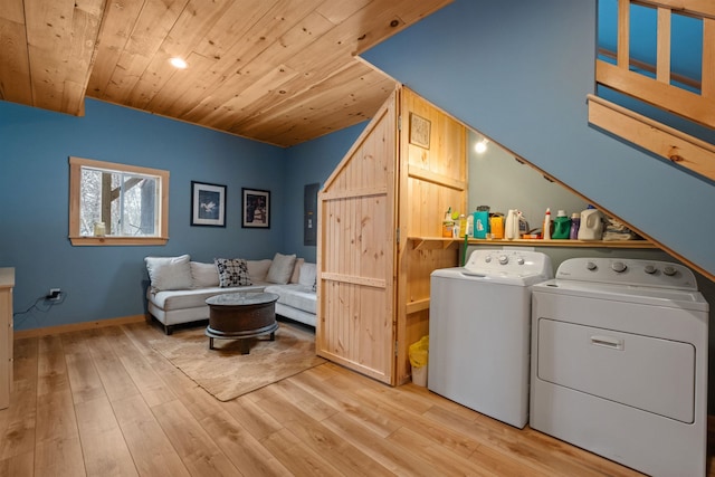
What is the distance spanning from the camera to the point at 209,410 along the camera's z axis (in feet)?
6.81

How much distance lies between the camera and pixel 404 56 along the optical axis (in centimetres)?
234

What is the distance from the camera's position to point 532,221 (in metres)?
2.66

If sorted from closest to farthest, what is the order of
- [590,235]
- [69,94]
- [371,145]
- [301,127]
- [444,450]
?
1. [444,450]
2. [590,235]
3. [371,145]
4. [69,94]
5. [301,127]

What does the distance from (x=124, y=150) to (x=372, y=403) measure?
4122mm

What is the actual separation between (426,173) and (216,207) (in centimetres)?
342

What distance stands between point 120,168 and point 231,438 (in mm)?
3652

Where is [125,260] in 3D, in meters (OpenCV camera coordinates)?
(-2.90, 0.28, 4.00)

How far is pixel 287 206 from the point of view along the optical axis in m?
5.48

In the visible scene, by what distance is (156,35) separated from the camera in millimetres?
2492

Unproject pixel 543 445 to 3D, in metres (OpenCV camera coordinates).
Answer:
(1.04, 1.15, 1.78)

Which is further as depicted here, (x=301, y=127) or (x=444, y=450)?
(x=301, y=127)

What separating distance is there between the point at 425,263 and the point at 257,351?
72.1 inches

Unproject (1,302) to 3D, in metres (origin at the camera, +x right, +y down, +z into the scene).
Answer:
(-2.27, 0.41, 2.04)

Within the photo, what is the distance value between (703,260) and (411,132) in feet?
6.00

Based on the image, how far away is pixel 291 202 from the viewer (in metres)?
5.41

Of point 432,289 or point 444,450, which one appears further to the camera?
point 432,289

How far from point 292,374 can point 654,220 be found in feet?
8.16

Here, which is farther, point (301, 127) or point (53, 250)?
point (301, 127)

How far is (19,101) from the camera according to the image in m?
3.30

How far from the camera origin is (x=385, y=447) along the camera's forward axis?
175cm

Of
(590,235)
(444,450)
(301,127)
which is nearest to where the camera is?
(444,450)

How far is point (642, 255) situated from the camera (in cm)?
213
